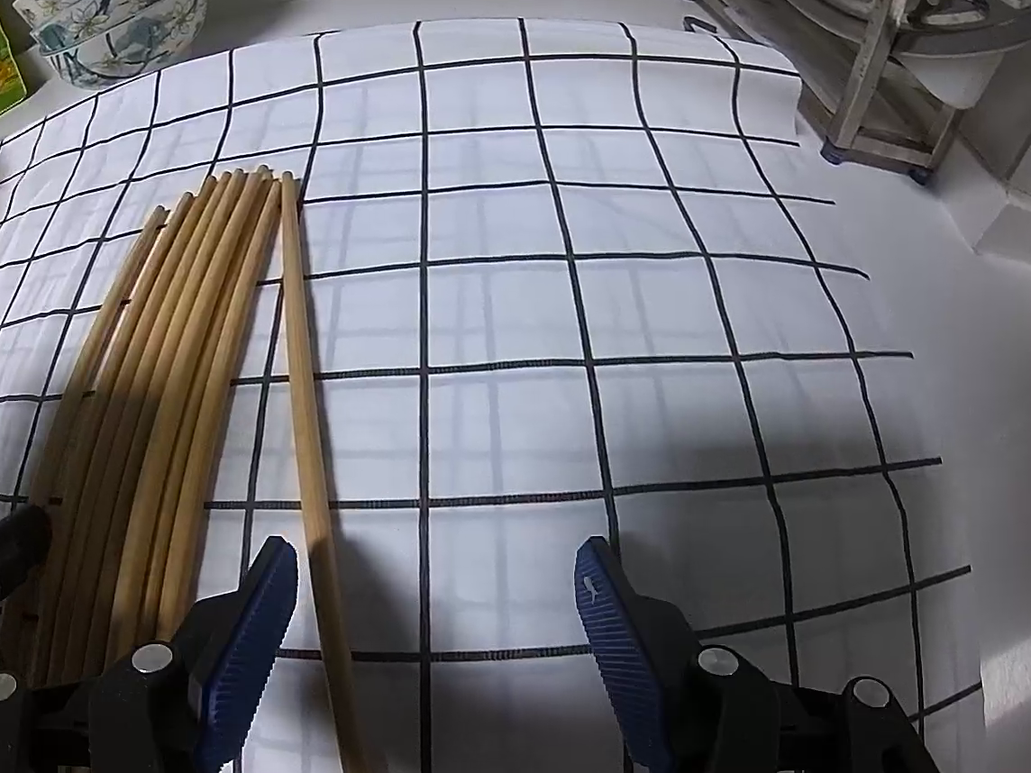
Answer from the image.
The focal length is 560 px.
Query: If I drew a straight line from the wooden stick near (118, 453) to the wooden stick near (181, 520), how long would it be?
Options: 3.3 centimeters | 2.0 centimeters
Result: 3.3 centimeters
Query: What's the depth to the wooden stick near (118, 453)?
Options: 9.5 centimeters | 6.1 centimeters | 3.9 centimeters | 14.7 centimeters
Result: 14.7 centimeters
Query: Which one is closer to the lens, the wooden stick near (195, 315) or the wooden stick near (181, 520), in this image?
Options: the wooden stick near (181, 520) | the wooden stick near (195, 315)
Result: the wooden stick near (181, 520)
